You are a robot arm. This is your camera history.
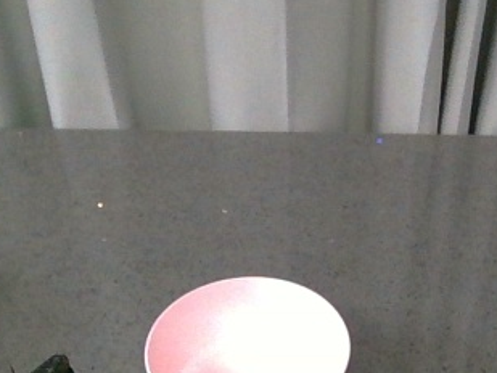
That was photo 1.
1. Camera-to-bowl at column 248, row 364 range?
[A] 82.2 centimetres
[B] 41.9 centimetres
B
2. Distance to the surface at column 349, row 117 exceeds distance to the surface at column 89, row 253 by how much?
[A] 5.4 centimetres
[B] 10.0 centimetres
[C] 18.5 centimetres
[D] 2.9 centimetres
C
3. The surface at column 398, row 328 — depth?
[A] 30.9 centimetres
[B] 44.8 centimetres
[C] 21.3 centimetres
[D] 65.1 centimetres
B
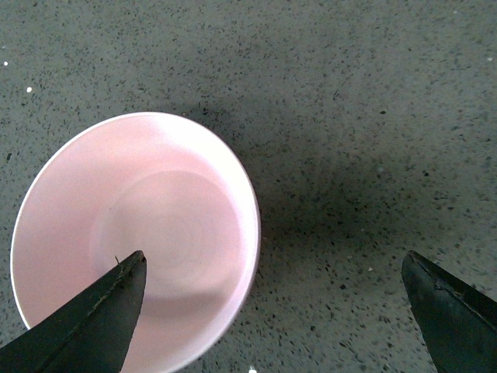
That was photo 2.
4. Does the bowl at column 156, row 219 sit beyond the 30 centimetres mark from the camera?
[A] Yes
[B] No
B
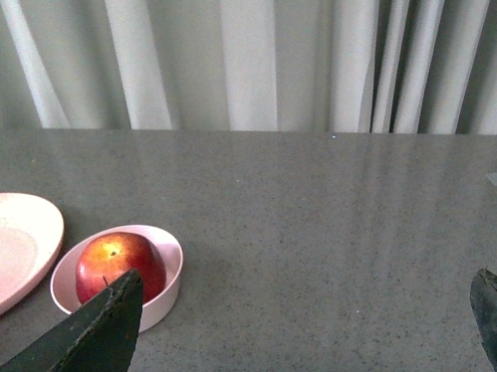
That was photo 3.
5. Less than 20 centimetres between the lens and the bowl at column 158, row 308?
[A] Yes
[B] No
B
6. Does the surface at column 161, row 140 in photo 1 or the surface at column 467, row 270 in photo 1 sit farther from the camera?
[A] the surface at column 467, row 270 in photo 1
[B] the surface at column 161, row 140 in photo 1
B
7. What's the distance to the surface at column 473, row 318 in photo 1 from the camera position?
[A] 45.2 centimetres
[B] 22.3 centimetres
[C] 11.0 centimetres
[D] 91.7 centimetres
A
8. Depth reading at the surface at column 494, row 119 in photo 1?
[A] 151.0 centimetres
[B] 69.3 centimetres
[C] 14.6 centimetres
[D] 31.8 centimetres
B
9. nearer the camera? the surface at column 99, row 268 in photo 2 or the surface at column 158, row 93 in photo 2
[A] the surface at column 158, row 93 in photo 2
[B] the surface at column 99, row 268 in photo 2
B
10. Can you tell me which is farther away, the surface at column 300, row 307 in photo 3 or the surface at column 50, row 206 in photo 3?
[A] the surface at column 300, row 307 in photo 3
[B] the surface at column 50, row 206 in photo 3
B
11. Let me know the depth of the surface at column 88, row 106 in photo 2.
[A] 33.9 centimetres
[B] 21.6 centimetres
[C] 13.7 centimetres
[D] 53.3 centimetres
B
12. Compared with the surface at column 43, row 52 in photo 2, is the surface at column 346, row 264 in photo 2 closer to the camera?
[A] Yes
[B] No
A
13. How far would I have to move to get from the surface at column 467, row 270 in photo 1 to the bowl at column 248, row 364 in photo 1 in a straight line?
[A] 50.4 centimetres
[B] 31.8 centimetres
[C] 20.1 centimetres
C
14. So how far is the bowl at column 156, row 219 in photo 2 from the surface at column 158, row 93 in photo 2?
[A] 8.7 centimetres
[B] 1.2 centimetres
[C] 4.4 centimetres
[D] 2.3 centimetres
A
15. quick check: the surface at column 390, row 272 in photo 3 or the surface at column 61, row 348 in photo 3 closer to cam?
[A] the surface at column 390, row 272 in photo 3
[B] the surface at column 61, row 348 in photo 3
B
